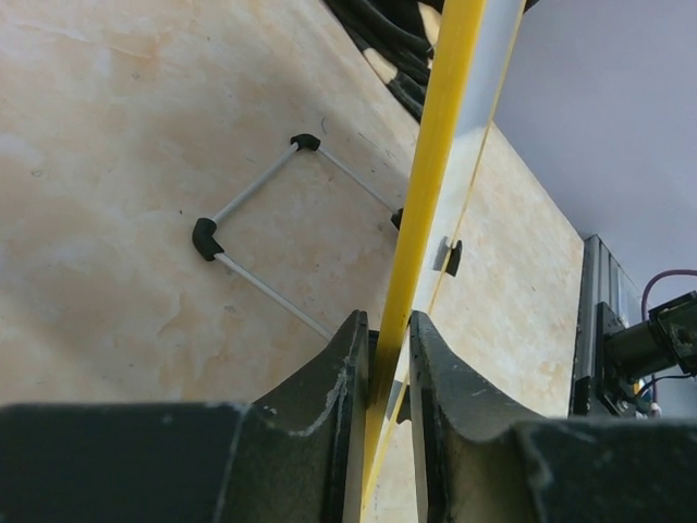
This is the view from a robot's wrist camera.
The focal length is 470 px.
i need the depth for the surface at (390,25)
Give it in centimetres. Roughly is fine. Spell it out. Fifty-two centimetres
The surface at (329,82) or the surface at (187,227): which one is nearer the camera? The surface at (187,227)
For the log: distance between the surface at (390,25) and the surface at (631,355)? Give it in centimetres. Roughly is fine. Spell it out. Forty-eight centimetres
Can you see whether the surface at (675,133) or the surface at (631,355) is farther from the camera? The surface at (675,133)
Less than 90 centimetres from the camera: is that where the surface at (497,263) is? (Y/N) Y
